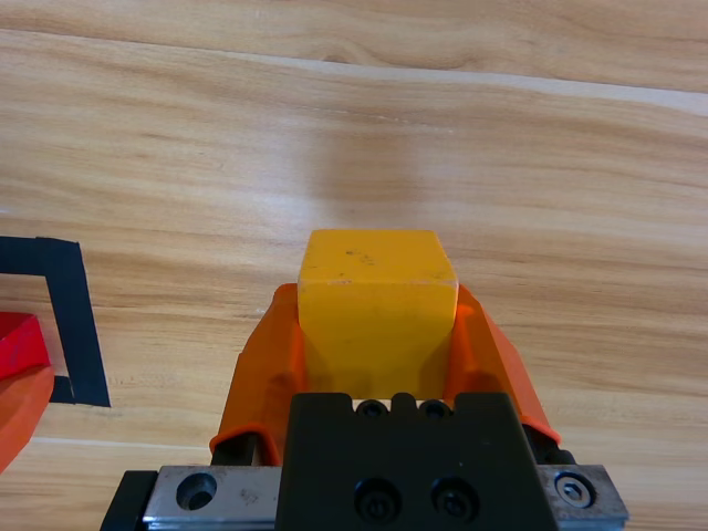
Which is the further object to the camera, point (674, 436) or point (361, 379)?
point (674, 436)

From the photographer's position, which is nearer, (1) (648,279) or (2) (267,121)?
(2) (267,121)

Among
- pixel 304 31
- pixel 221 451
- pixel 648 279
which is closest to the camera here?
pixel 221 451

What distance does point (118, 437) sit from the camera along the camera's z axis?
0.26m

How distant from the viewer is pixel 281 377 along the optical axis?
0.333 ft

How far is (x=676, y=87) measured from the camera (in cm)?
17.6

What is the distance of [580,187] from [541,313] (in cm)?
6.6

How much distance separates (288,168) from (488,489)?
15.5 centimetres

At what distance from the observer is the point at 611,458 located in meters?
0.27

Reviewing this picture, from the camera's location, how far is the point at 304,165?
189 millimetres

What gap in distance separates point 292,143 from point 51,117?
0.10 m

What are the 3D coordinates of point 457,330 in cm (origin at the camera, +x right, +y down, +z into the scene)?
(2.9, 1.5, 12.0)

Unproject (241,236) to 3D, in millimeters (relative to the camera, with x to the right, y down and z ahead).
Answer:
(-53, -18, 203)

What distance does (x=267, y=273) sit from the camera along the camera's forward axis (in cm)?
21.2

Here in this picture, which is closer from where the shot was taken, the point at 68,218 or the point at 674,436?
the point at 68,218

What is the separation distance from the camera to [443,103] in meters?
0.18

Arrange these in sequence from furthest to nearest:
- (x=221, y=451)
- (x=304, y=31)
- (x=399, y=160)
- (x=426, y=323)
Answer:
(x=399, y=160), (x=304, y=31), (x=426, y=323), (x=221, y=451)

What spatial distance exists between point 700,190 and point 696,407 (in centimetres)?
13.7

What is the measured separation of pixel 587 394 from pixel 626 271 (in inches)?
3.07

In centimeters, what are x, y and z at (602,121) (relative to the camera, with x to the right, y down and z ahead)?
(10.5, -6.5, 18.2)

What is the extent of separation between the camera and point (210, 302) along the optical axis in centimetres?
21.9

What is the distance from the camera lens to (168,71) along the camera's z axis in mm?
172

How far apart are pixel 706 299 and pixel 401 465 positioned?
0.23m
